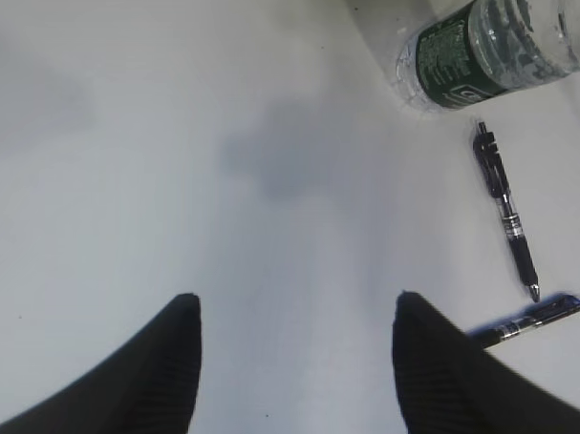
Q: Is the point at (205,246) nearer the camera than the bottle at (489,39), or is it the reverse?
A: bottle at (489,39)
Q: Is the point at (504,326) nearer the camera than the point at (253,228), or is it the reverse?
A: point at (253,228)
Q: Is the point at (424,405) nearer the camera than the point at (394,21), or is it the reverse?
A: point at (424,405)
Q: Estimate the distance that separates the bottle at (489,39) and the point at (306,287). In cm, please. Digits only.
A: 18.3
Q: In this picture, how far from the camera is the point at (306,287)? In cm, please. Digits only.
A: 31.4
